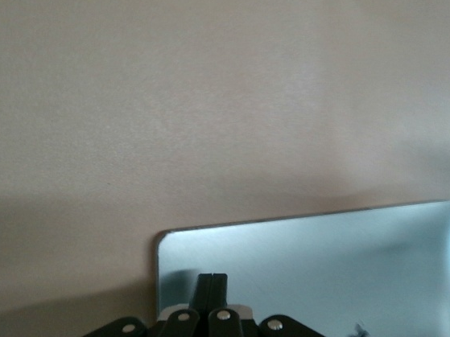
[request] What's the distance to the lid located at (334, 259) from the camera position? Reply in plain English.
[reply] The depth is 0.233 m.
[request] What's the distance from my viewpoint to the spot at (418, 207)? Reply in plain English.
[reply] Roughly 0.285 m from the viewpoint.
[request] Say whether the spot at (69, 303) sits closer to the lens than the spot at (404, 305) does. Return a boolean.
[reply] true
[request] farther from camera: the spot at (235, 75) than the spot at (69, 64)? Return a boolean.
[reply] true
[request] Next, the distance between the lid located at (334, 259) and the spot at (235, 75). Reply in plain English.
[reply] Close to 0.153 m.
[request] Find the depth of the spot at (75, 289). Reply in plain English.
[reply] It's 0.157 m away.
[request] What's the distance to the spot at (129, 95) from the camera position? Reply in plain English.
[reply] About 0.170 m from the camera.
